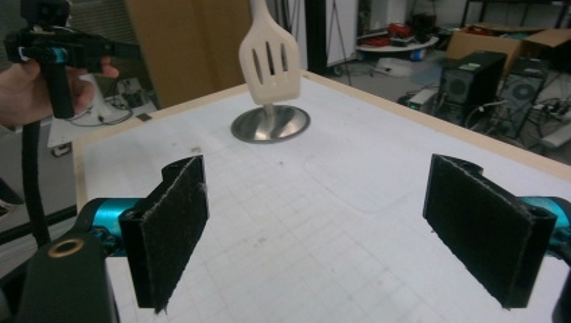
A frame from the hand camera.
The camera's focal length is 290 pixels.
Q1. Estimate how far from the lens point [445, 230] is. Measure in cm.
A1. Approximately 9.1 cm.

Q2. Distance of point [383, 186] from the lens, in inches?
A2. It's roughly 14.8 in from the lens.

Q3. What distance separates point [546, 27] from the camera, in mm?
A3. Its depth is about 2627 mm.

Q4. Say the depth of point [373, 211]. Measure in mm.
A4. 341 mm, roughly.

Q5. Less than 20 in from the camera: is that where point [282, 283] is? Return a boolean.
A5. True

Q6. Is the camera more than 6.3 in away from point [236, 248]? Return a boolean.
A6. True

